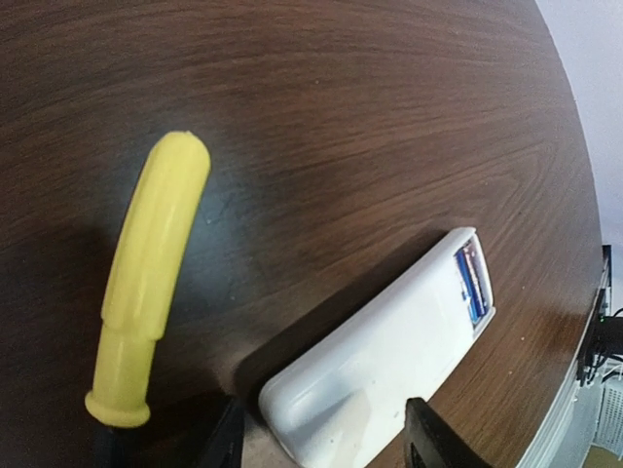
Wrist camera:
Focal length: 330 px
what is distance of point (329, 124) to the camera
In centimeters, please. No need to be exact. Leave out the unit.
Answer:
13
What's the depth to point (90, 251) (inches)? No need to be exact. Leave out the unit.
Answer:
3
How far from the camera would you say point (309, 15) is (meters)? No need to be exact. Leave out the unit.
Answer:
0.12
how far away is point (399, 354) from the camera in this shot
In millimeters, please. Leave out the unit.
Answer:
117
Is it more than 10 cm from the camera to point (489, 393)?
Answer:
Yes
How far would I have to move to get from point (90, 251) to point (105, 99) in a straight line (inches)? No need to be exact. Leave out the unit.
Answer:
2
